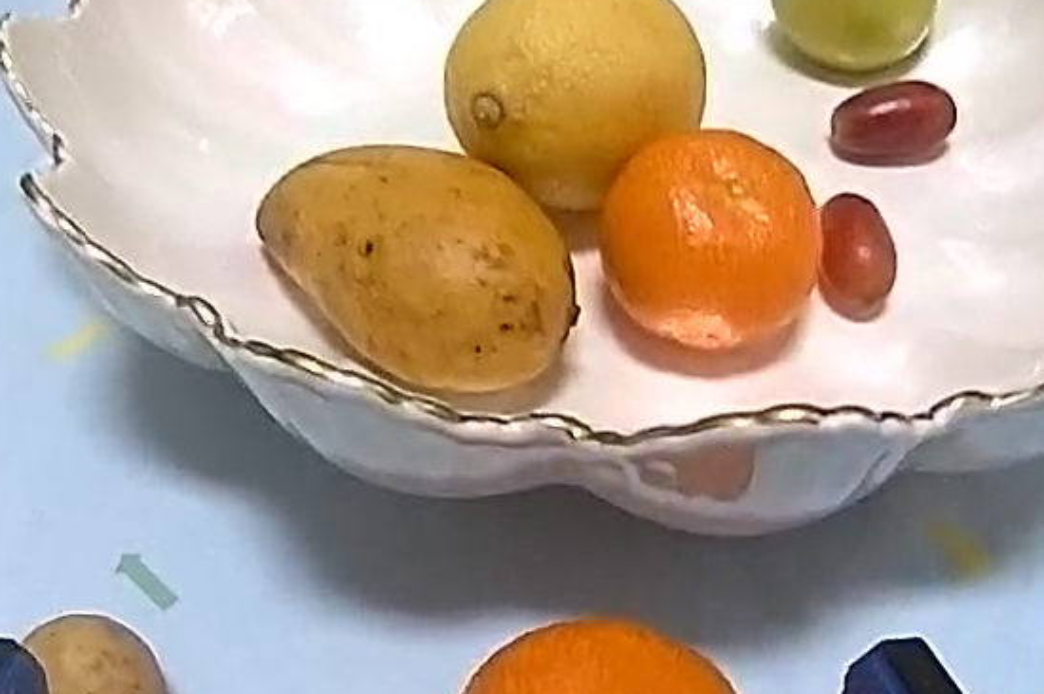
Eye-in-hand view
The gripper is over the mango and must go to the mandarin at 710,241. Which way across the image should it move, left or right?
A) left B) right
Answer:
B
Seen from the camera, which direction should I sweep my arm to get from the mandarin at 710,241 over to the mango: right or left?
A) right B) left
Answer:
B
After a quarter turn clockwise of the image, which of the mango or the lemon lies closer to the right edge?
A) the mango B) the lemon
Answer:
B
